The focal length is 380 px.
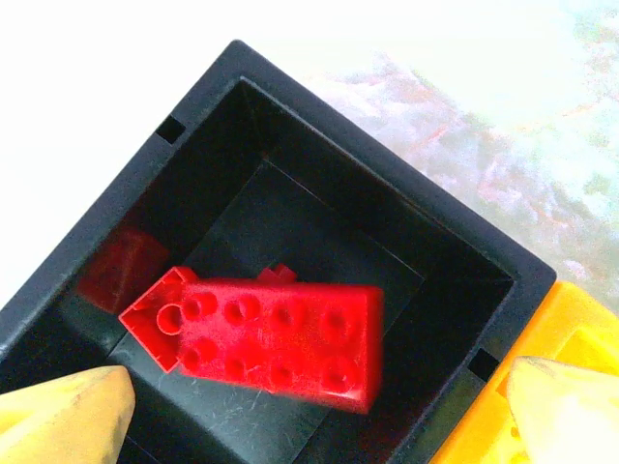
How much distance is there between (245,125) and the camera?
136mm

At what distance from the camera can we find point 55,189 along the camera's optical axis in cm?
18.6

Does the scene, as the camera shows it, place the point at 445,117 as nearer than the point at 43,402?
No

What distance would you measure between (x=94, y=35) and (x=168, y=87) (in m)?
0.049

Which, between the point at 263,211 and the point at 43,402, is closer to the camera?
the point at 43,402

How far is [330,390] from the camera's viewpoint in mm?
121

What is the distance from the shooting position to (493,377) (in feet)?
0.343

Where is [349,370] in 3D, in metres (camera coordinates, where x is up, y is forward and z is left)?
(-0.044, 0.120, -0.012)

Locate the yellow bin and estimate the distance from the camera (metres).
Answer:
(551, 329), 0.106 metres

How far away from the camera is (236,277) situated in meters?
0.180

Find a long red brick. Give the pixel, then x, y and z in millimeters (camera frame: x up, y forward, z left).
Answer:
(280, 338), at (-36, 129, 11)

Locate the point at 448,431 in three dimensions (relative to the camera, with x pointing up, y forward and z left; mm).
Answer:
(-55, 102, -37)

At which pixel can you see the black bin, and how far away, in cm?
[484, 261], 11.1 cm

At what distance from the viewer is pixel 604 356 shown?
0.109 m

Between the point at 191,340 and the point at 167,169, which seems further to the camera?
the point at 191,340

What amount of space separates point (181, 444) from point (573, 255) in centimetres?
21.1

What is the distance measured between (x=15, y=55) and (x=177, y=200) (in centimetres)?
14.6

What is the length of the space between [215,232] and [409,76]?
0.420ft

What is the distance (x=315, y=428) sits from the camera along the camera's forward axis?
17.4 centimetres

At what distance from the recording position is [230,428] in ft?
0.568
